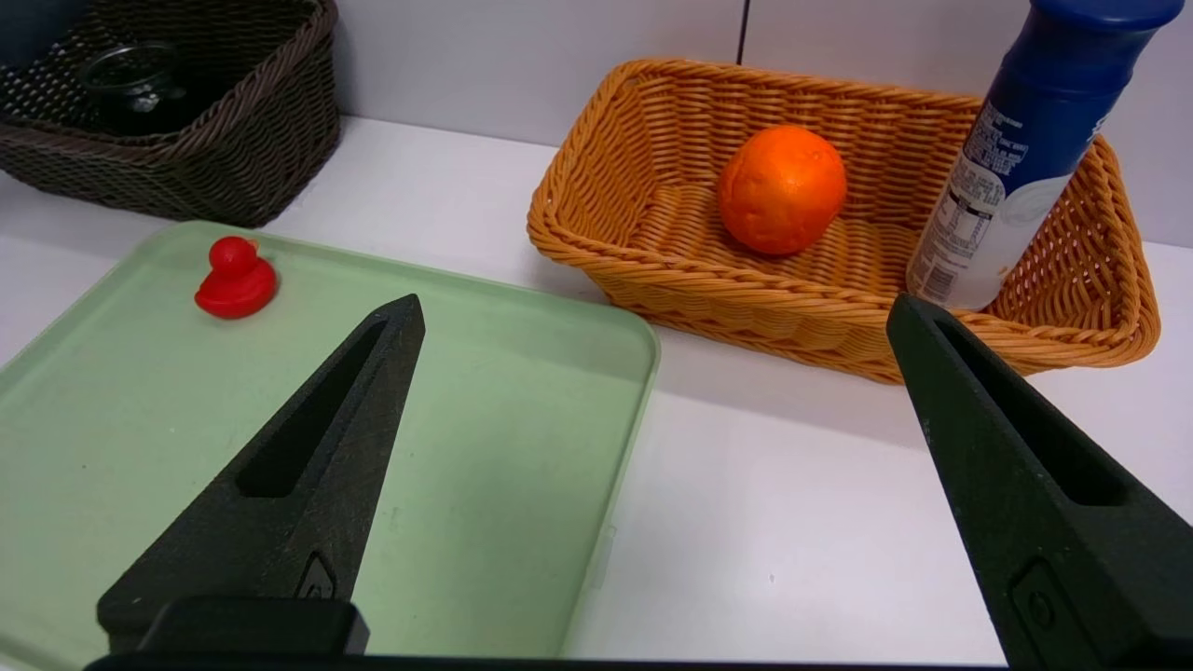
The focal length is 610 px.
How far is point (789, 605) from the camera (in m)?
0.274
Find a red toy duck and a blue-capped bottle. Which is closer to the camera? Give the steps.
Red toy duck: pixel (235, 279), depth ≈ 38.2 cm
Blue-capped bottle: pixel (1015, 159), depth ≈ 26.7 cm
Compare the depths: 26.7 < 38.2
Closer: blue-capped bottle
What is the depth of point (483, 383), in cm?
35.3
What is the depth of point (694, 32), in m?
0.393
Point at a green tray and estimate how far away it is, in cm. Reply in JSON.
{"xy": [465, 446], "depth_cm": 32.9}
